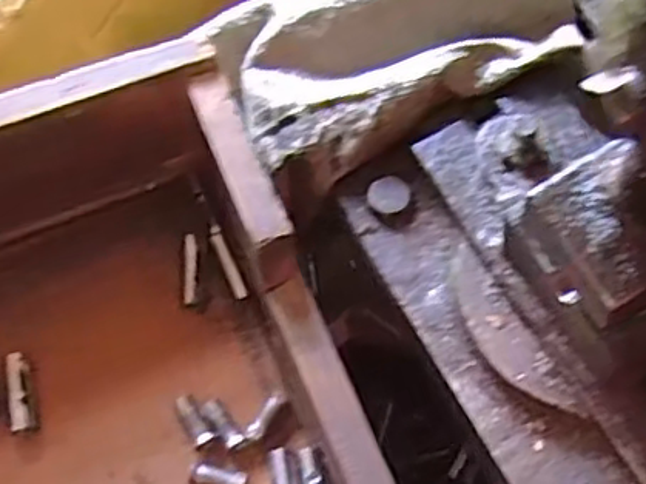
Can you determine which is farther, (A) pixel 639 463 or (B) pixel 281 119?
(B) pixel 281 119

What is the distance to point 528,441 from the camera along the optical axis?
0.363m

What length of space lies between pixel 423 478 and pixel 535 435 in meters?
0.235

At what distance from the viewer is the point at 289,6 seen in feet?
1.419

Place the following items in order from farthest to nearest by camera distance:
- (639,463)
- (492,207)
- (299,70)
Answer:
(299,70)
(492,207)
(639,463)

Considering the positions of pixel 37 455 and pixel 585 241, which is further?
pixel 37 455

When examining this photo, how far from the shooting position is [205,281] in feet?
1.410

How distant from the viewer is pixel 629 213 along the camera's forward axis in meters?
0.292

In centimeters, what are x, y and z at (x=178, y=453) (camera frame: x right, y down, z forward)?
(-6.6, 9.7, 40.0)

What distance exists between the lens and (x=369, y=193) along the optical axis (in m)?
0.407

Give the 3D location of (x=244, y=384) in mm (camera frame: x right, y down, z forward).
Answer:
(-37, 67, 412)

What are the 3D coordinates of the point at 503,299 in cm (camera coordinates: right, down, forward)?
(7.7, 2.5, 37.2)

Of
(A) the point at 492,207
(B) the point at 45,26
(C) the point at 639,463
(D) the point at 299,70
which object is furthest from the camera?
(B) the point at 45,26

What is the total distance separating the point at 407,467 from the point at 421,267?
242mm

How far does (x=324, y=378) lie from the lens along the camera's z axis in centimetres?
36.0

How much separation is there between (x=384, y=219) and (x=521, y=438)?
116 mm

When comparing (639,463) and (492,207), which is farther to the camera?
(492,207)

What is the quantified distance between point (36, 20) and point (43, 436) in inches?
10.62

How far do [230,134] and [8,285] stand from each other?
0.156m

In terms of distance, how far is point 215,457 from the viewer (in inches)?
15.54

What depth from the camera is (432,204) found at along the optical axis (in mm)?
405

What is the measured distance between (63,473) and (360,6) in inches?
10.05

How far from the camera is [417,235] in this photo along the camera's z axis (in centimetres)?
40.4
